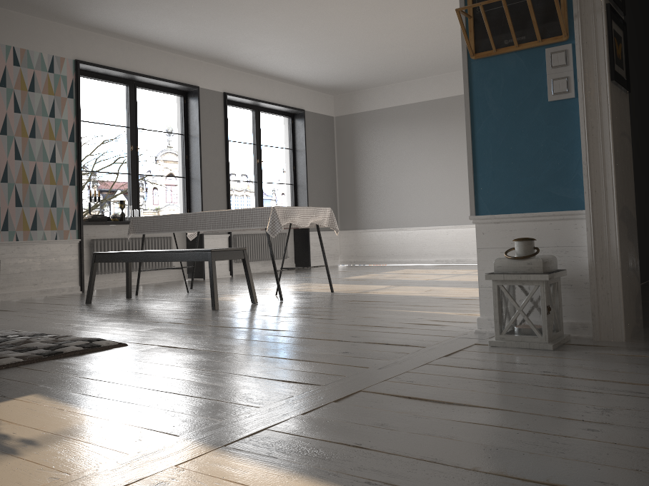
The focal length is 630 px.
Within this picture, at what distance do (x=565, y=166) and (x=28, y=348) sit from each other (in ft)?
9.10

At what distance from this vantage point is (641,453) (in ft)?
4.79

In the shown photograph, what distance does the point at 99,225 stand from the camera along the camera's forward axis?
766 centimetres

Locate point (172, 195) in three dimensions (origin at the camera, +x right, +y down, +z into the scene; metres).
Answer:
(-11.34, -3.54, 47.38)

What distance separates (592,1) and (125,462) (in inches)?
105

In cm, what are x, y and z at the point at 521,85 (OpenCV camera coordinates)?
(97, -78, 306)

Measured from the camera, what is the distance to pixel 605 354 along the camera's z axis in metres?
2.56

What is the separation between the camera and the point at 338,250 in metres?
11.1

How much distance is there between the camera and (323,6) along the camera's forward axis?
6673mm

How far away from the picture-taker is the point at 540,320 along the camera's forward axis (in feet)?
9.03

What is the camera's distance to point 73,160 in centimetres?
708

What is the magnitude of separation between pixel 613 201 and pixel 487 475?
6.07ft

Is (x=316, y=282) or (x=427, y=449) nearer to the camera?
(x=427, y=449)

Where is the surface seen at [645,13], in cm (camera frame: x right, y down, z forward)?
(325, -233, 620)

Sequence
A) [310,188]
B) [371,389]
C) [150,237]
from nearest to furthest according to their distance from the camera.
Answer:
[371,389] < [150,237] < [310,188]

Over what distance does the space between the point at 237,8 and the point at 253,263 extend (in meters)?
4.22

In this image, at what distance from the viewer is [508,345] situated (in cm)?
279

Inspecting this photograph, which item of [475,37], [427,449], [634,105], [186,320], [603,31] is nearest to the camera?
[427,449]

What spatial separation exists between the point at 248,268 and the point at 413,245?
5.52 metres

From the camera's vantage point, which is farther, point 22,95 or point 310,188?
point 310,188

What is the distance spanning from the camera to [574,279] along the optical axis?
2.95 metres

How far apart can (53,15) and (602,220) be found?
6.14 m

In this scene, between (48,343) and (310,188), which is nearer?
(48,343)
